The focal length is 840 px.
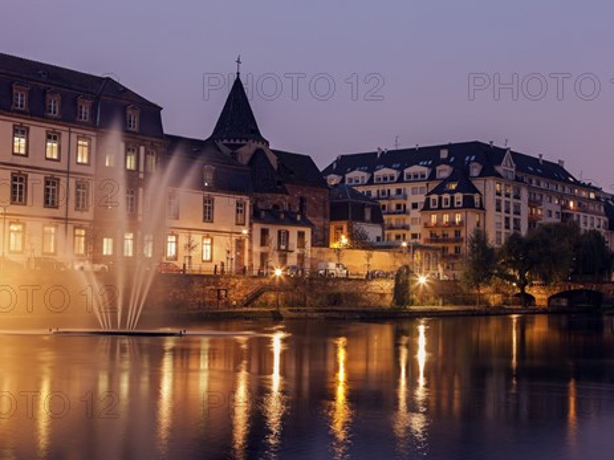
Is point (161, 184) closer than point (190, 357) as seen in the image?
No

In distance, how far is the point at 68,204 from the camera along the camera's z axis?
6786 cm

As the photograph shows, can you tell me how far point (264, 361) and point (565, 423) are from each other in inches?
630

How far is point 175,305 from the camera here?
6786 cm

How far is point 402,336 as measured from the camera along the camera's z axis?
55.0 metres

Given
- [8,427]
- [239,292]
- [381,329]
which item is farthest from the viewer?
[239,292]

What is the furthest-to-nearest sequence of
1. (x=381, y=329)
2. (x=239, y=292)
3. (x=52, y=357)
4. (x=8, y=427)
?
(x=239, y=292) → (x=381, y=329) → (x=52, y=357) → (x=8, y=427)

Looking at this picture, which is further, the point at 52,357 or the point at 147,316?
the point at 147,316

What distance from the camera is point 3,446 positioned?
18862 mm

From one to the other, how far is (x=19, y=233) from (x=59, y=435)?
47.0 meters

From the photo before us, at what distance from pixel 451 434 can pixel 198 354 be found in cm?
1922

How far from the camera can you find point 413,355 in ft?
136

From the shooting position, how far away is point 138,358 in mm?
36372

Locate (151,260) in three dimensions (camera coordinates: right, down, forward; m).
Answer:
(-13.43, 2.64, 73.58)

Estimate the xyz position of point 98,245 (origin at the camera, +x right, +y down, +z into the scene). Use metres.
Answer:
(-17.03, 1.30, 69.68)

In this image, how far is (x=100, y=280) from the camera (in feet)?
212

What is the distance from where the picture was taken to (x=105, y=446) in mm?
19266

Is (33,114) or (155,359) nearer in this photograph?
(155,359)

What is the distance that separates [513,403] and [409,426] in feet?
18.8

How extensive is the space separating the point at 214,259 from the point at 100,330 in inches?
1205

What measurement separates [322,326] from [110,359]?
27928mm

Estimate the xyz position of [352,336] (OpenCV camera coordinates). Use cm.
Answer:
(287, 674, 5360)

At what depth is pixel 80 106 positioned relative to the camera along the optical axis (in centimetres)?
6870
